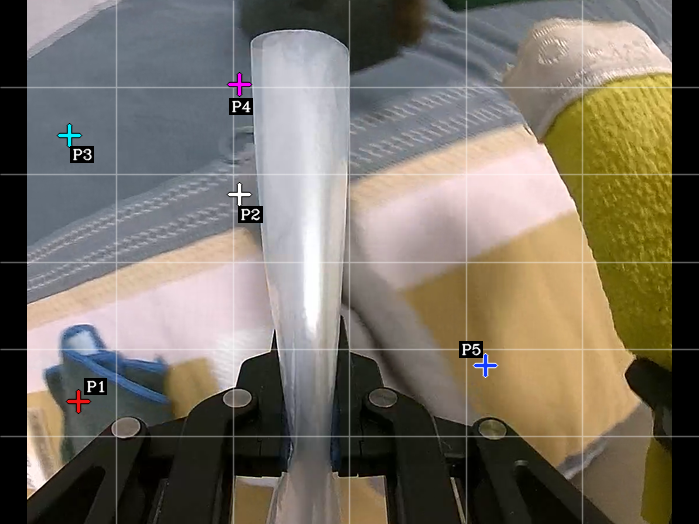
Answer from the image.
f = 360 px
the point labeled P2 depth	215 millimetres
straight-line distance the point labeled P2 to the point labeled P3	179 millimetres
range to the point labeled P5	196 millimetres
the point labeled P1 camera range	168 millimetres
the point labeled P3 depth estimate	225 millimetres
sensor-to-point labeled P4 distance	232 millimetres
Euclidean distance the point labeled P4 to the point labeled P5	249 millimetres
